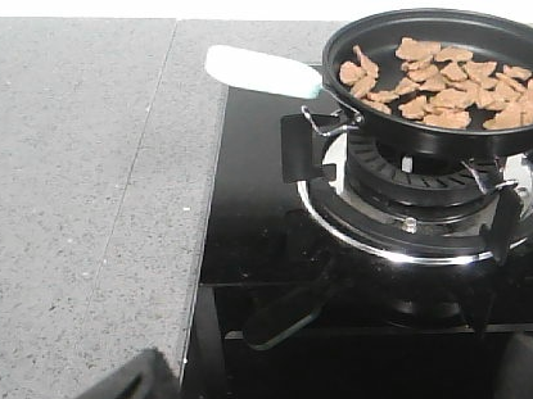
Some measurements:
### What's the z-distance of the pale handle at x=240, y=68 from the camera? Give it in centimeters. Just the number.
32

